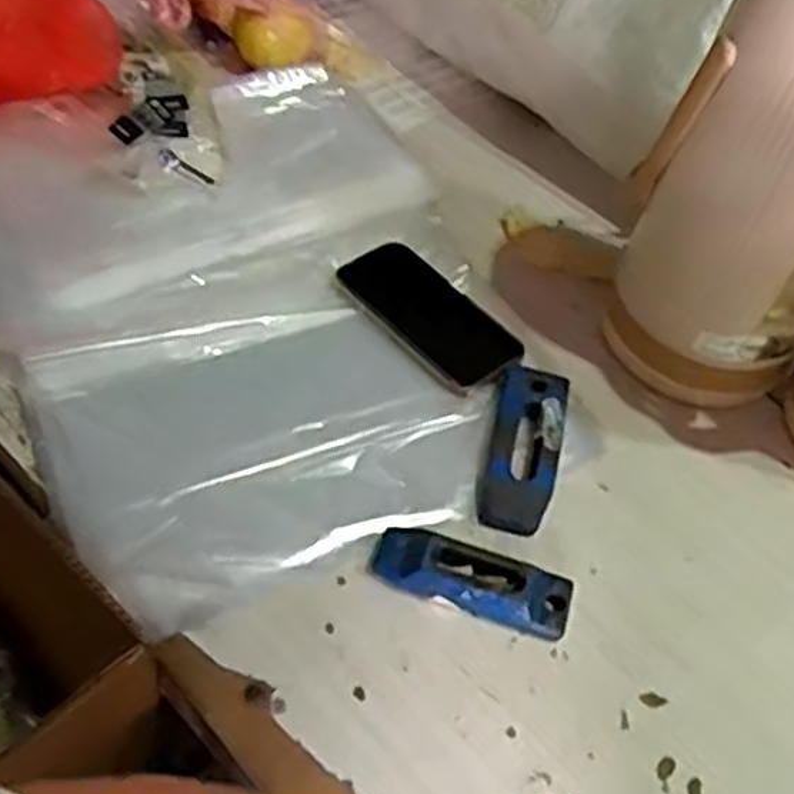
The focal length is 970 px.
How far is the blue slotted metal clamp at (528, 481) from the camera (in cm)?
72.4
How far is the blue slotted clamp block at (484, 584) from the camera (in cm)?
65.3
